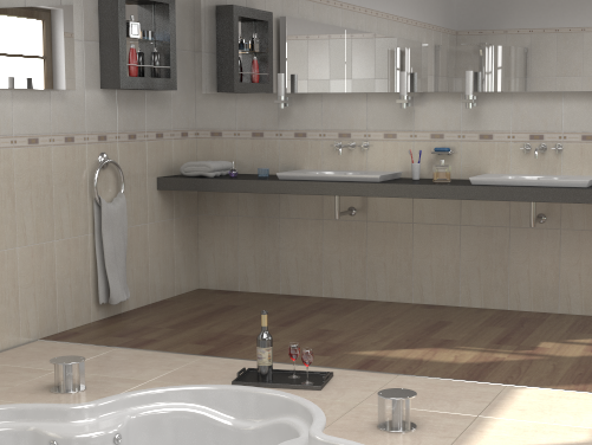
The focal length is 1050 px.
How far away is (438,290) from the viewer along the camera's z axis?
6.41 m

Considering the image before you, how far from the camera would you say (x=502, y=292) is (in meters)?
6.24

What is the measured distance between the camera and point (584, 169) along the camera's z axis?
596 cm

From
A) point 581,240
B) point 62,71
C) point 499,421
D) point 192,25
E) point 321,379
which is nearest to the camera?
point 499,421

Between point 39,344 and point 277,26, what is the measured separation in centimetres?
248

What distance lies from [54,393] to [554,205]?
308cm

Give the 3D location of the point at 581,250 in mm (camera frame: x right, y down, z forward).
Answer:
(1666, 162, 6017)

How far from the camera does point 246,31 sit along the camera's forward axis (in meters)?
6.68

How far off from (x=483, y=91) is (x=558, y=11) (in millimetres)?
618

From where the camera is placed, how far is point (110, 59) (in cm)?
596

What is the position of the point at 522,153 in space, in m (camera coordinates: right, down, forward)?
(1.34, -0.41, 6.10)

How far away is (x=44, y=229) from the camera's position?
560 cm

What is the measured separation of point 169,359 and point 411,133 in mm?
2189

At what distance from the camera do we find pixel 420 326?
19.0ft

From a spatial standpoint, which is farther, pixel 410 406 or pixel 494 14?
pixel 494 14

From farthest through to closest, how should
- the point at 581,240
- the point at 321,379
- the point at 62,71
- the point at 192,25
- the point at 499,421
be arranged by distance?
the point at 192,25, the point at 581,240, the point at 62,71, the point at 321,379, the point at 499,421

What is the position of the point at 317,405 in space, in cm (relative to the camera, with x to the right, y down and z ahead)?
(9, 75, 428)

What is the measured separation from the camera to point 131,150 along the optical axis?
20.7ft

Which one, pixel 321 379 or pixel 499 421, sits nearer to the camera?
pixel 499 421

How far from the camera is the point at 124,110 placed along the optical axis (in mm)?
6238

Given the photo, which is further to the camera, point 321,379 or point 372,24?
point 372,24

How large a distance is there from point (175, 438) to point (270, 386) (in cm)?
45

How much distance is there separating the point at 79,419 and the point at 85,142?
208 centimetres
